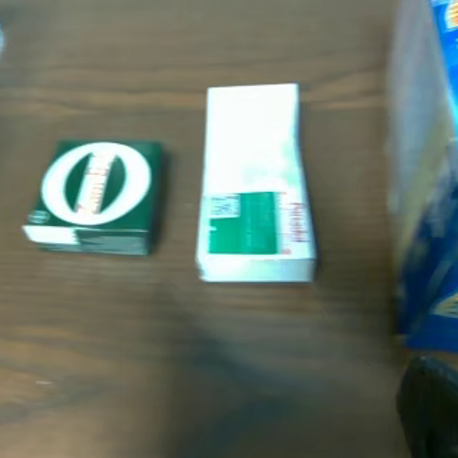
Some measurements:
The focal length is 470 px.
As seen in the frame, on which horizontal side of the white-and-green box at [256, 248] are the fingertips?
Left.
In terms of the image's left and right, which way does the small green box at [95, 211] go to reach the white-and-green box at [256, 248]?
Right.
